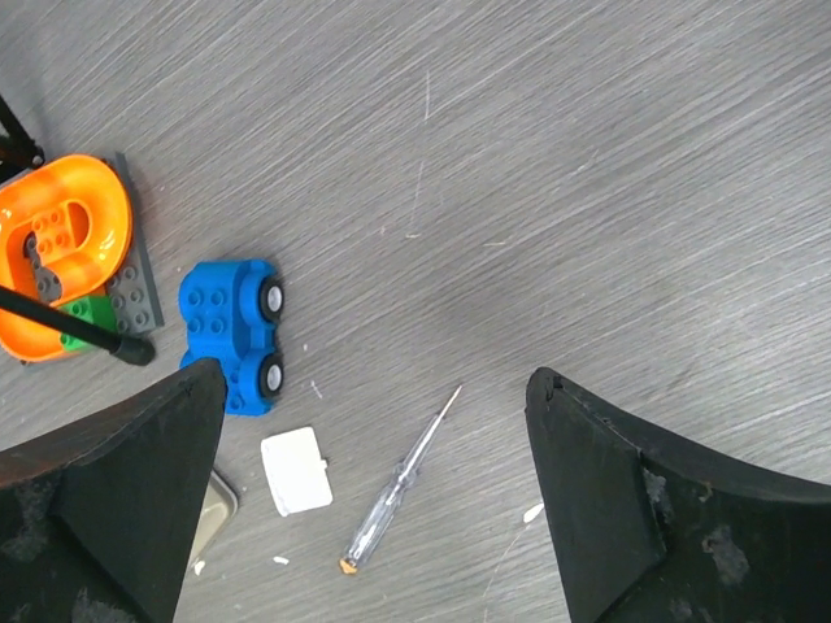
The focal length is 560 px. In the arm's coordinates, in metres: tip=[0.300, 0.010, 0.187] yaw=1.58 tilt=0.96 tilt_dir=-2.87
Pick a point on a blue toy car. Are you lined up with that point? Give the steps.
Blue toy car: pixel (233, 295)
Where the gripper would land if lowered straight down: (488, 353)
Gap right in the picture ≈ -0.141 m
Gap up in the picture ≈ 0.033 m
Picture right, in the arm's axes = (cos(yaw), sin(yaw)) = (cos(1.58), sin(1.58)) = (-0.009, 1.000)
Picture up, in the arm's axes = (-sin(yaw), cos(yaw)) = (-1.000, -0.009)
Move = gap right × picture right + gap up × picture up = -0.141 × (-0.009, 1.000) + 0.033 × (-1.000, -0.009) = (-0.032, -0.141) m
Goal = tip + move = (0.300, 0.010) + (-0.032, -0.141) = (0.268, -0.131) m
Distance to move = √((-0.032)² + (-0.141)²) = 0.145 m
Lined up (within 0.02 m)? 0.145 ≥ 0.02, so no
